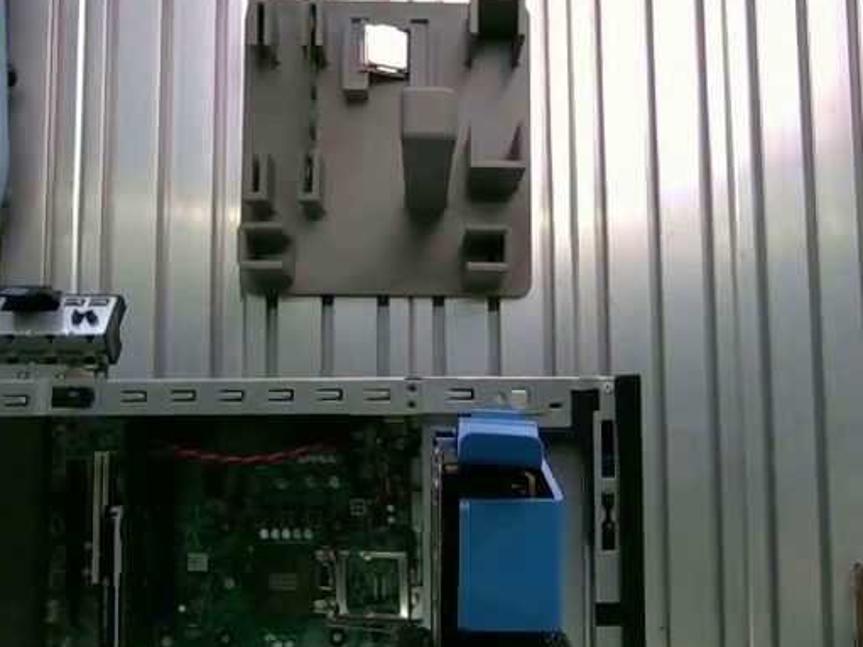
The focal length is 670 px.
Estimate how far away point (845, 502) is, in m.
0.479
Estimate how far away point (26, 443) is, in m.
0.418
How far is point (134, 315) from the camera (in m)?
0.471
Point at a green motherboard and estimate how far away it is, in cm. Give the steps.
Location: (235, 560)
Edges: (49, 593), (419, 590)
Apparent span = √((419 − 49)² + (593 − 590)²) = 370 px
Real span ≈ 24.7 cm
Depth = focal length × real span / apparent span = 670 × 24.7 / 370 = 44.7 cm
